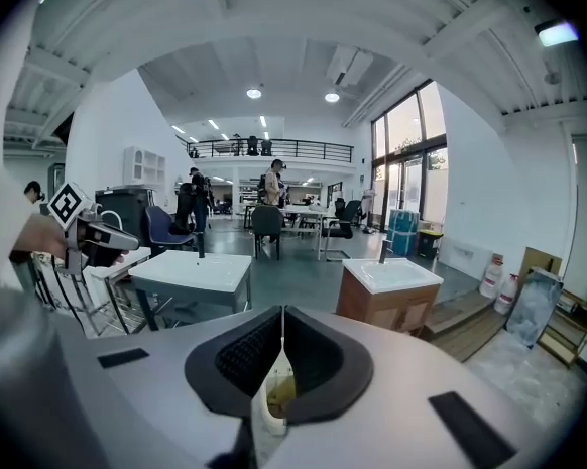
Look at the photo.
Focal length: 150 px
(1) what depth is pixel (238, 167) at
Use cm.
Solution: 580.7 cm
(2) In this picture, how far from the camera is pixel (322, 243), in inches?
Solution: 121.4 in
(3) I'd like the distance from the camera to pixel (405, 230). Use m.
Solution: 2.583 m
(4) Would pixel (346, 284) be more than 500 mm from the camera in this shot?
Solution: yes
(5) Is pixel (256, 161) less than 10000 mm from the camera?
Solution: yes
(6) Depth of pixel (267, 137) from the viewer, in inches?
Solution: 234.5 in
